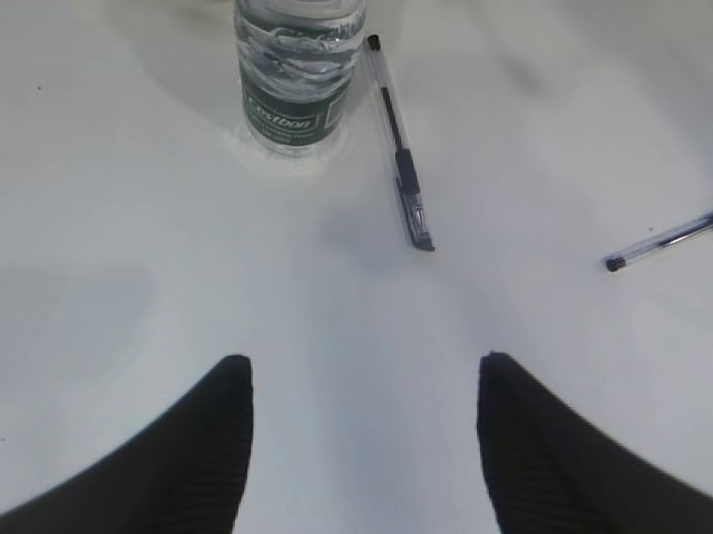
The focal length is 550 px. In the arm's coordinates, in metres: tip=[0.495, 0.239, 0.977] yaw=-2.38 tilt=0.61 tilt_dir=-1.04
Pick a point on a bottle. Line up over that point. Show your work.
Bottle: at (298, 45)
Spot straight below the gripper: (303, 381)
Error right in the picture ≈ -0.015 m
Error up in the picture ≈ 0.143 m
Picture right, in the arm's axes = (cos(yaw), sin(yaw)) = (cos(-2.38), sin(-2.38)) = (-0.724, -0.690)
Picture up, in the arm's axes = (-sin(yaw), cos(yaw)) = (0.690, -0.724)
Move = error right * picture right + error up * picture up = -0.015 * (-0.724, -0.690) + 0.143 * (0.690, -0.724) = (0.110, -0.093) m
New position = tip + move = (0.495, 0.239) + (0.110, -0.093) = (0.605, 0.146) m
Length of the move = sqrt(0.110^2 + (-0.093)^2) = 0.144 m
Lined up already (within 0.02 m)? 0.144 >= 0.02, so no
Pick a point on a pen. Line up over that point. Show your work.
Pen: at (407, 180)
Spot straight below the gripper: (303, 381)
Error right in the picture ≈ 0.061 m
Error up in the picture ≈ 0.125 m
Picture right, in the arm's axes = (cos(yaw), sin(yaw)) = (cos(-2.38), sin(-2.38)) = (-0.724, -0.690)
Picture up, in the arm's axes = (-sin(yaw), cos(yaw)) = (0.690, -0.724)
Move = error right * picture right + error up * picture up = 0.061 * (-0.724, -0.690) + 0.125 * (0.690, -0.724) = (0.042, -0.133) m
New position = tip + move = (0.495, 0.239) + (0.042, -0.133) = (0.537, 0.106) m
Length of the move = sqrt(0.042^2 + (-0.133)^2) = 0.139 m
Lined up already (within 0.02 m)? 0.139 >= 0.02, so no
